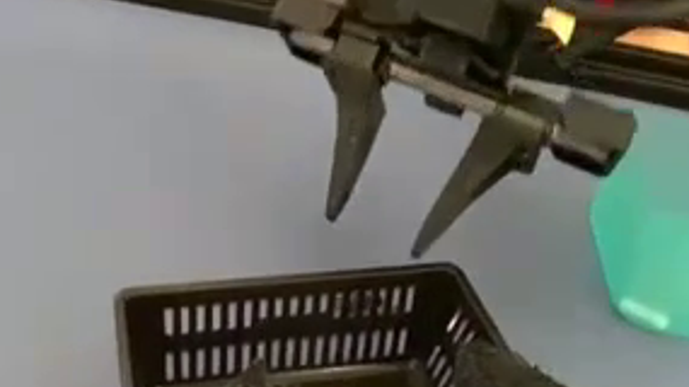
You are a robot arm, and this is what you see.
### what is distance of the spot at (189, 44) to the camera
[centimetres]
~62.0 cm

### Give the depth of the spot at (397, 156) relative to the camera. [centimetres]
~53.1 cm

### Of the two, the spot at (383, 214) and the spot at (325, 354), which one is farther back?
The spot at (383, 214)

### Please report the distance between the lens and the spot at (3, 71). [centimetres]
~54.5 cm

### Guess how far the spot at (143, 25) is from the lens. [centimetres]
~63.7 cm

### the depth at the spot at (97, 52) (centimetres)?
~58.8 cm

### What's the 3D distance the spot at (189, 44) to the spot at (325, 354) (centimetres)?
~34.6 cm

